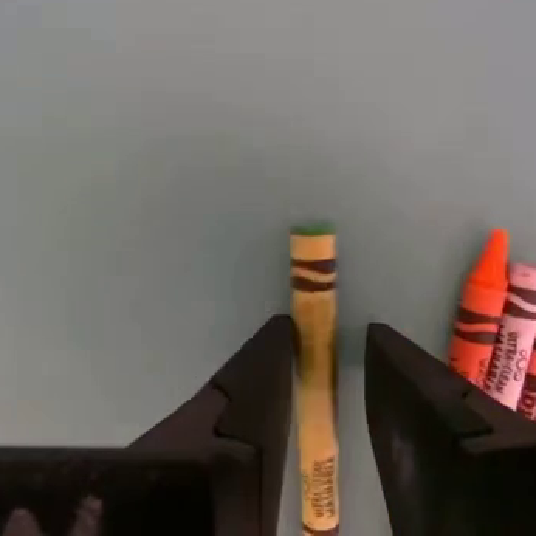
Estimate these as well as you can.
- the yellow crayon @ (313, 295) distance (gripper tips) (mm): 19
